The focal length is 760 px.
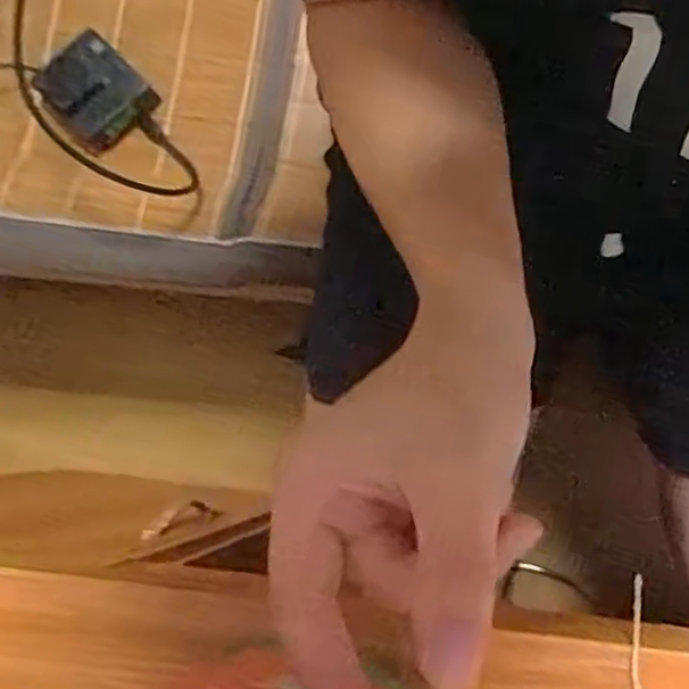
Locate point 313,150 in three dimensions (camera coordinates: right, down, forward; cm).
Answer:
(-1.9, -17.4, 70.1)

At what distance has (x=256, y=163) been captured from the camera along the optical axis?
0.702m

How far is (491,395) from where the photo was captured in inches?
9.51

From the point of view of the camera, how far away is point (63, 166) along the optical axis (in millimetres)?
722

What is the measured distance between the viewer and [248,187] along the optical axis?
697mm

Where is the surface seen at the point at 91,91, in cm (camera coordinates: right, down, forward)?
(-20.6, -21.9, 71.7)

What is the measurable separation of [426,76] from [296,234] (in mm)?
342

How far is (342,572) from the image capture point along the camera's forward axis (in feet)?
0.764

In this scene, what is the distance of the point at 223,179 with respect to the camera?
0.700m

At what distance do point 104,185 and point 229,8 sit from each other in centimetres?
19.8

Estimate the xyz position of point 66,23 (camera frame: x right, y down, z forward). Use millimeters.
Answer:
(-237, -290, 752)

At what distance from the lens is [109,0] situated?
0.748 metres

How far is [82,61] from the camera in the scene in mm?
716

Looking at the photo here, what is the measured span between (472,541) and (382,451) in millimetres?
45

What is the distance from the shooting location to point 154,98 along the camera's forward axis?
2.388 ft
